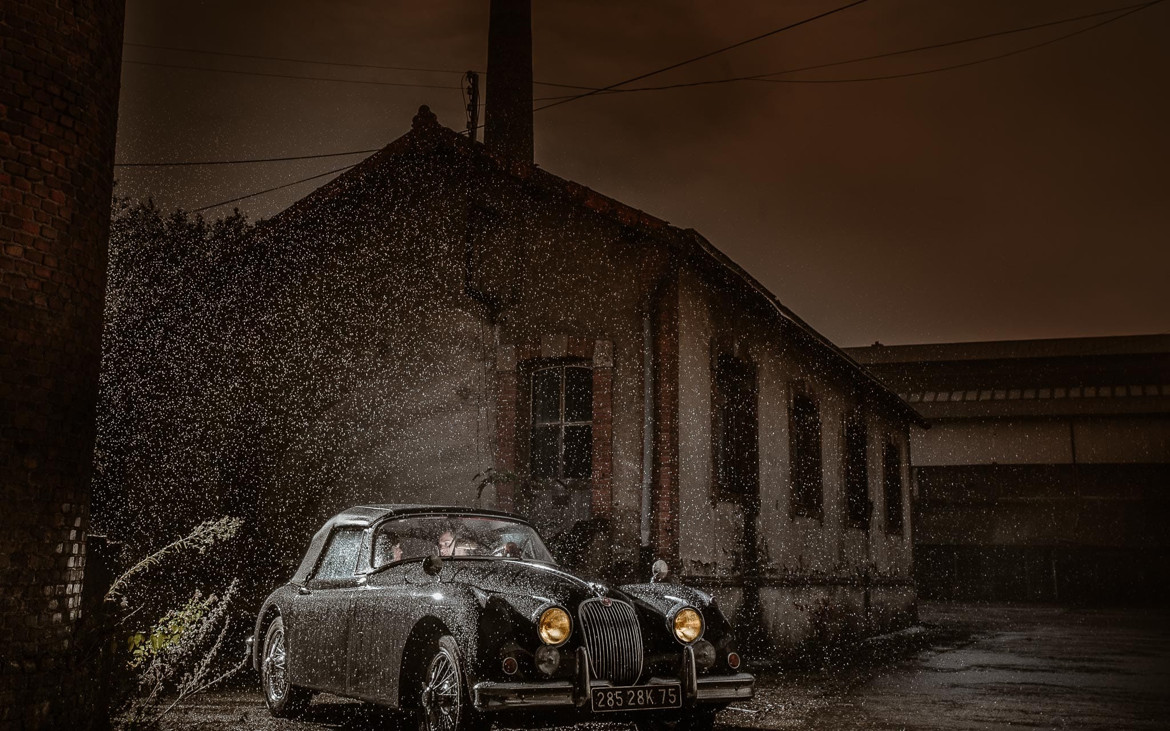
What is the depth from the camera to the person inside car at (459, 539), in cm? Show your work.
Edge pixels: (437, 544), (479, 545)
Actual size across the view ≈ 30.5 cm
Apparent size = √((479 - 437)² + (545 - 544)²) = 42 px
Focal length ≈ 1000 px
Depth = focal length × actual size / apparent size = 1000 × 30.5 / 42 = 726.2 cm
